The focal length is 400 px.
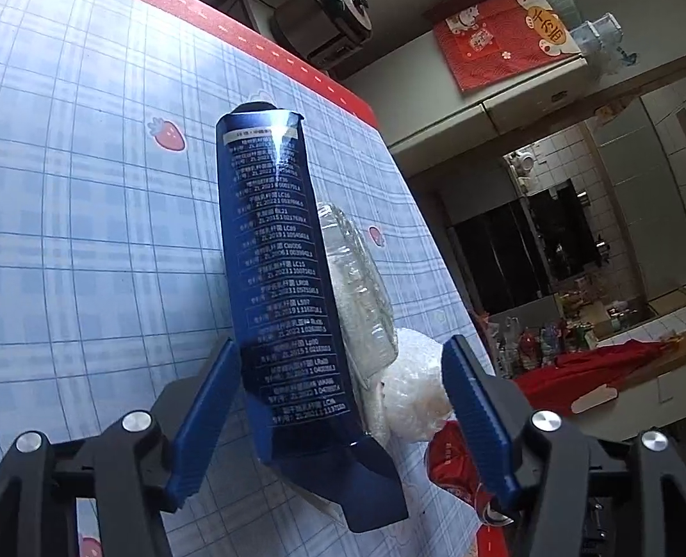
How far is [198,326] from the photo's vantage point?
21.1 cm

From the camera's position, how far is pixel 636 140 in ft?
8.960

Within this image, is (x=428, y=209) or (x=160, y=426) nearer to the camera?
(x=160, y=426)

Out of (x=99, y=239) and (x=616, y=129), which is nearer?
(x=99, y=239)

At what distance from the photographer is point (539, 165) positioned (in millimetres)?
3496

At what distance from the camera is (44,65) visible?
0.153 metres

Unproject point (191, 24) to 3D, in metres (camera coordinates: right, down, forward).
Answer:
(-0.135, -0.223, 0.278)

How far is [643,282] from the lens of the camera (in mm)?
2933

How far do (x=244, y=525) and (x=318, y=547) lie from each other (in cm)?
6.7

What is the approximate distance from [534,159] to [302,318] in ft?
13.374

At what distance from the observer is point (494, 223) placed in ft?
10.931

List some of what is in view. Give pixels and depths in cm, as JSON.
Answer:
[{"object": "box", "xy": [279, 285], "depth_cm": 12.3}]

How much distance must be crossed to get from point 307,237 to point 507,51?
65.72 inches

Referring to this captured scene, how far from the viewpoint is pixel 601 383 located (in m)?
1.815

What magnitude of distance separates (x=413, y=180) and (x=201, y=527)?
7.155ft

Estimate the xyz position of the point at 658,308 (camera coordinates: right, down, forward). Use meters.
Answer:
(2.760, 0.332, 2.645)

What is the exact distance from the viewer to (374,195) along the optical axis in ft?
1.566

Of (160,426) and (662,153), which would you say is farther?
(662,153)
